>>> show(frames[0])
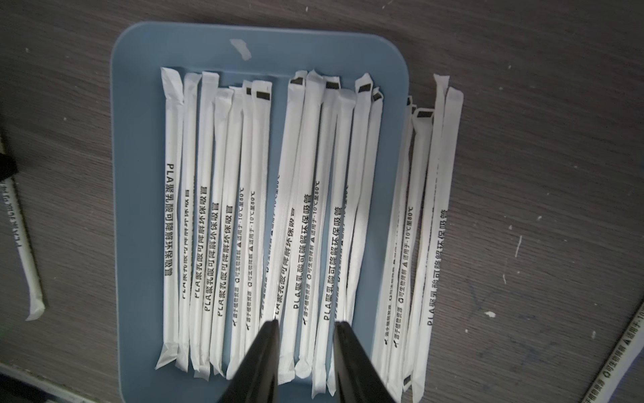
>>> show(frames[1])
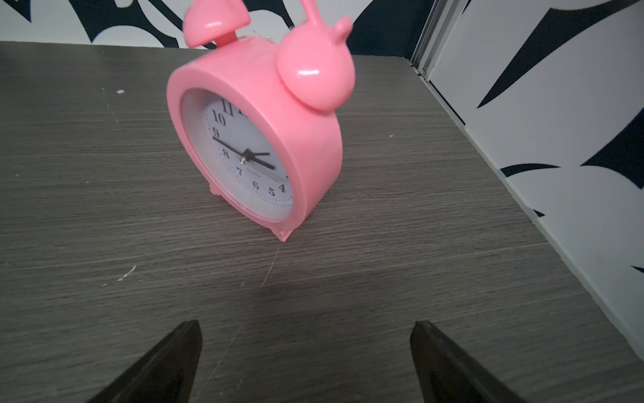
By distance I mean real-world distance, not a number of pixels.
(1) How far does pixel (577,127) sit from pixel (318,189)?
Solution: approximately 30.3 centimetres
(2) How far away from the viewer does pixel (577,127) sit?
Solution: approximately 23.3 centimetres
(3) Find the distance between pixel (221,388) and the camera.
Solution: approximately 12.0 centimetres
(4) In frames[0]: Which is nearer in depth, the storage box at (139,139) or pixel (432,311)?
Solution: the storage box at (139,139)
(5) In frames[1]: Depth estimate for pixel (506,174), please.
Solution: approximately 30.1 centimetres
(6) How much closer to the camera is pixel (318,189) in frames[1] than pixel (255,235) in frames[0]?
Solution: 6.8 centimetres
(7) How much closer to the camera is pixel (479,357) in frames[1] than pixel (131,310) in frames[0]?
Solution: 2.2 centimetres
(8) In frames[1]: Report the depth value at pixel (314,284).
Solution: approximately 15.4 centimetres
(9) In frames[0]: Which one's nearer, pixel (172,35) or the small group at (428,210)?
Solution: pixel (172,35)
